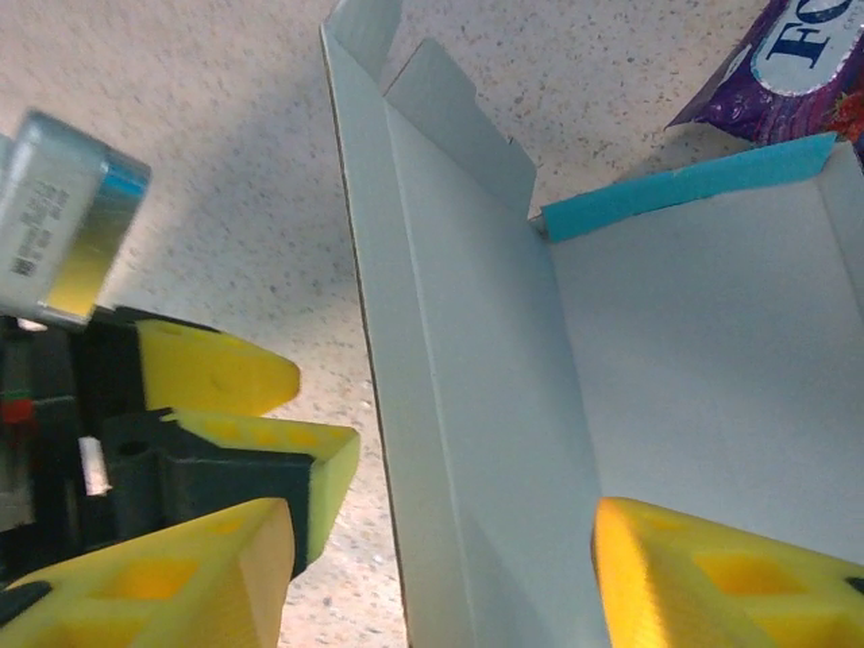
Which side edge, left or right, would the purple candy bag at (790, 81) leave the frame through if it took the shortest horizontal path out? Right
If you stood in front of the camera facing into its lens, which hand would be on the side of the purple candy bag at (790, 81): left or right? Left
